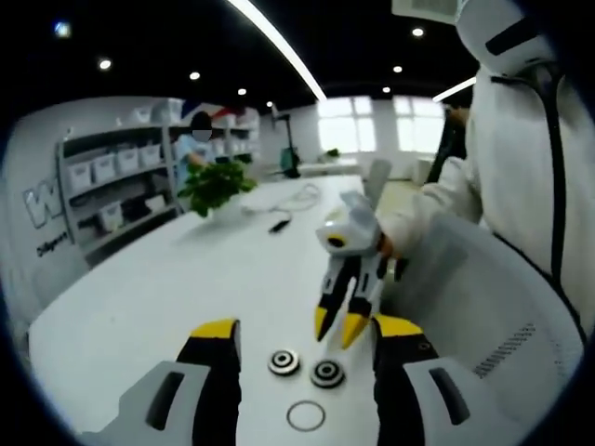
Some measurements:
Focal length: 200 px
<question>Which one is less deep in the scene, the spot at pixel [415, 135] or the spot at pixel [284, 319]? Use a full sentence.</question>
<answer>In this photo, of the spot at pixel [415, 135] and the spot at pixel [284, 319], the one closer to the camera is the spot at pixel [284, 319].</answer>
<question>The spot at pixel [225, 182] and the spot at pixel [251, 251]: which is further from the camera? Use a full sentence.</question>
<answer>Between the spot at pixel [225, 182] and the spot at pixel [251, 251], the greater distance from the camera belongs to the spot at pixel [225, 182].</answer>
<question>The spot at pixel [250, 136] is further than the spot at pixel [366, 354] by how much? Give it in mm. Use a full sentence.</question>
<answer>The distance from the camera to the spot at pixel [250, 136] minus the distance to the spot at pixel [366, 354] comes out to 3724 mm.</answer>
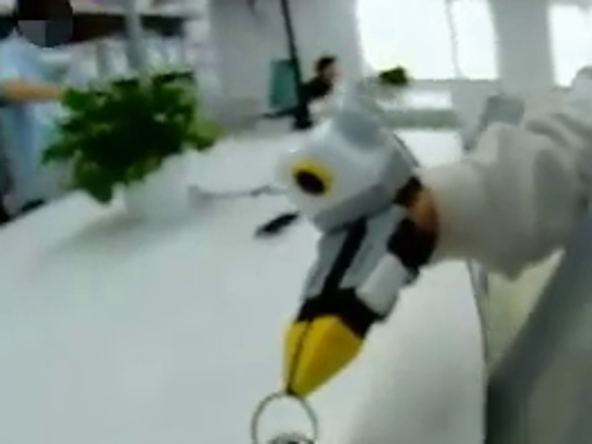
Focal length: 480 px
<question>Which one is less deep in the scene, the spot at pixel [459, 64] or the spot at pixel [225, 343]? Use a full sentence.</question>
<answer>In this photo, of the spot at pixel [459, 64] and the spot at pixel [225, 343], the one closer to the camera is the spot at pixel [225, 343].</answer>
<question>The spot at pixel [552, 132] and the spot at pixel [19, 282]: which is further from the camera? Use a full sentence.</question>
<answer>Between the spot at pixel [552, 132] and the spot at pixel [19, 282], the greater distance from the camera belongs to the spot at pixel [19, 282].</answer>
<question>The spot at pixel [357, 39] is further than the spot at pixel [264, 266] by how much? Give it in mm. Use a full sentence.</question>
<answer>The distance from the camera to the spot at pixel [357, 39] minus the distance to the spot at pixel [264, 266] comes out to 4458 mm.</answer>
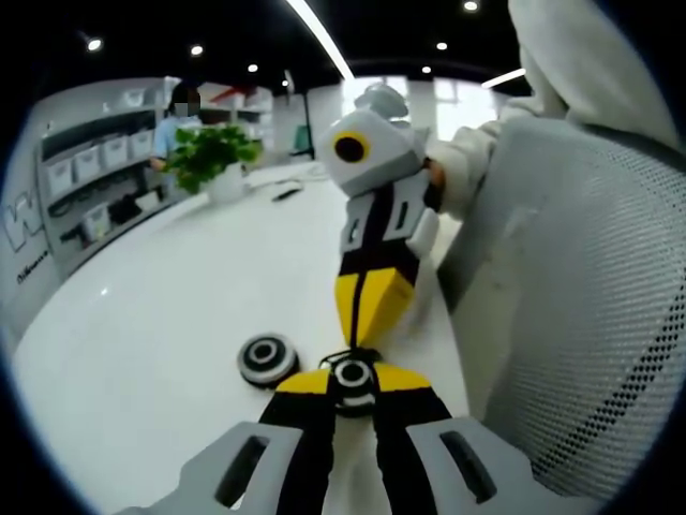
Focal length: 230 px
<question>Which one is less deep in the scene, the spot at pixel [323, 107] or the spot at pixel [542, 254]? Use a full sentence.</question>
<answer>In this photo, of the spot at pixel [323, 107] and the spot at pixel [542, 254], the one closer to the camera is the spot at pixel [542, 254].</answer>
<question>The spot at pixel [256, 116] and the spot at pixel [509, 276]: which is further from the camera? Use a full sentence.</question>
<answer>Between the spot at pixel [256, 116] and the spot at pixel [509, 276], the greater distance from the camera belongs to the spot at pixel [256, 116].</answer>
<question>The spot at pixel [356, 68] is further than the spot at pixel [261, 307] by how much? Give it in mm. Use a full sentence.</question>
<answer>The distance from the camera to the spot at pixel [356, 68] minus the distance to the spot at pixel [261, 307] comes out to 3533 mm.</answer>
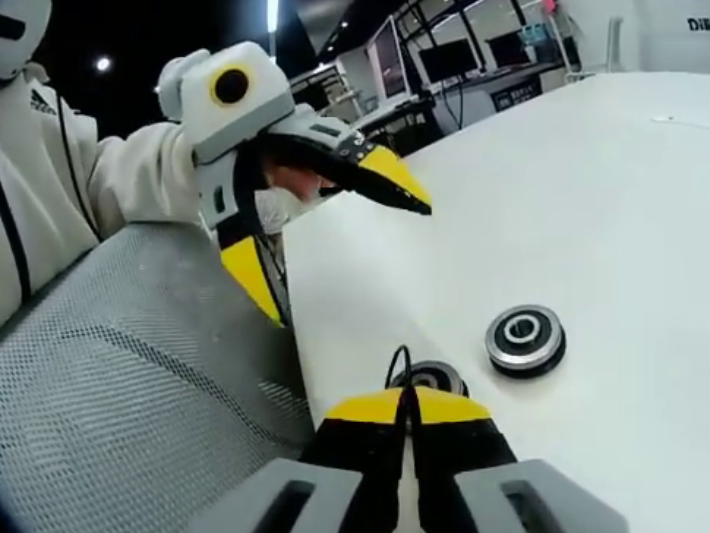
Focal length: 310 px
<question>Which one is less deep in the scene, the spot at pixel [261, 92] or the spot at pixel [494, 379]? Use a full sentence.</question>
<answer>In this photo, of the spot at pixel [261, 92] and the spot at pixel [494, 379], the one closer to the camera is the spot at pixel [494, 379].</answer>
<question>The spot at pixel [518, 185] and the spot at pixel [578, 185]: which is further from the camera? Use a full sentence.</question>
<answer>Between the spot at pixel [518, 185] and the spot at pixel [578, 185], the greater distance from the camera belongs to the spot at pixel [518, 185].</answer>
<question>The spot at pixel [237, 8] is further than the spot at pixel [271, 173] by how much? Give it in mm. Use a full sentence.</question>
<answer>The distance from the camera to the spot at pixel [237, 8] minus the distance to the spot at pixel [271, 173] comes out to 2153 mm.</answer>
